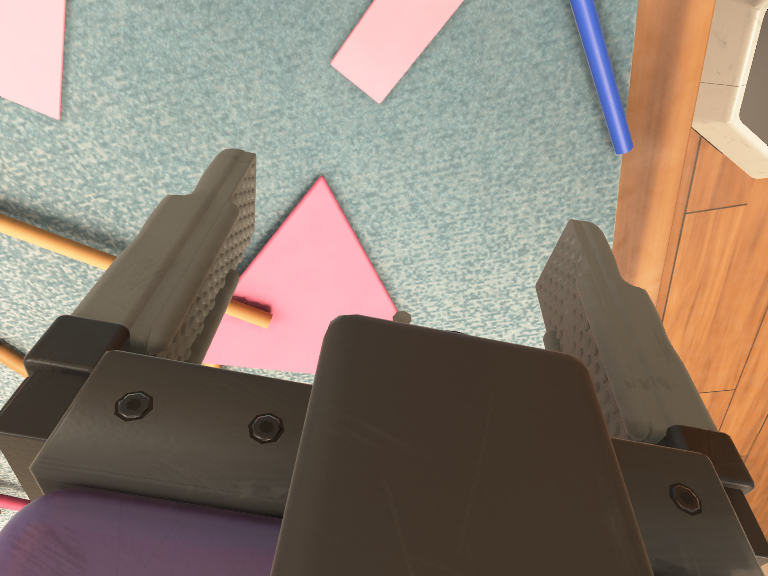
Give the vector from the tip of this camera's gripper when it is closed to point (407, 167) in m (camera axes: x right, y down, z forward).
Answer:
(0.010, -0.066, 0.199)

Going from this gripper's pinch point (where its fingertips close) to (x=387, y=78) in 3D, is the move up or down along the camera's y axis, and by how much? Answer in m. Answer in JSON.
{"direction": "up", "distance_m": 0.112}

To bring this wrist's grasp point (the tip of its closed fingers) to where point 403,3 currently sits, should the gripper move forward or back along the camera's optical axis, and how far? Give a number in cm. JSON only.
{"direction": "forward", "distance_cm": 12.8}

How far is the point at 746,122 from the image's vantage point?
32.12 inches

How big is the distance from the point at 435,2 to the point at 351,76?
2.55 inches

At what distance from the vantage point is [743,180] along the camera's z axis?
115.7 centimetres

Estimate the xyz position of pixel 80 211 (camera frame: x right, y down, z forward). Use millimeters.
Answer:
(-237, -60, 389)

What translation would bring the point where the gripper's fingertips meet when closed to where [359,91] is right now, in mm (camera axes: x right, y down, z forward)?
(-23, -107, 165)

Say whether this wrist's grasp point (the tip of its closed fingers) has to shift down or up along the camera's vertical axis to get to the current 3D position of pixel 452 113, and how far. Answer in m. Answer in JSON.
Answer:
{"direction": "up", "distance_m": 0.095}

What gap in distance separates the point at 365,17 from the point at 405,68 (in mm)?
37

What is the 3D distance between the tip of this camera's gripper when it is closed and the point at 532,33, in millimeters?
208

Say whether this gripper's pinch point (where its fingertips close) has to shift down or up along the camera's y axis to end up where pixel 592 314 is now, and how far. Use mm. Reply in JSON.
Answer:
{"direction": "down", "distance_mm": 27}

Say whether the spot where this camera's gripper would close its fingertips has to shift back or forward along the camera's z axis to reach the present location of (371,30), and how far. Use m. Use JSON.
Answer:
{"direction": "forward", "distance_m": 0.138}

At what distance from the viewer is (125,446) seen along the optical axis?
0.205 ft

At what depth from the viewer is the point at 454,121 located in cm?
33.3

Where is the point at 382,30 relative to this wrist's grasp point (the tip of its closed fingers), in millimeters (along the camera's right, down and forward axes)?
(-8, -132, 138)

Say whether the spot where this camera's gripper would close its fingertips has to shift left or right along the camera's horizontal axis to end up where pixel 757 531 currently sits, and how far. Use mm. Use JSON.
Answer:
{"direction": "right", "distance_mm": 55}

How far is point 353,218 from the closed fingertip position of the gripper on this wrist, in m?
0.234

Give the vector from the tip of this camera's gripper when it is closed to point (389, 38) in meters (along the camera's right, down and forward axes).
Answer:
(-0.004, -0.129, 0.141)

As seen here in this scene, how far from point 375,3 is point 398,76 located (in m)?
0.043
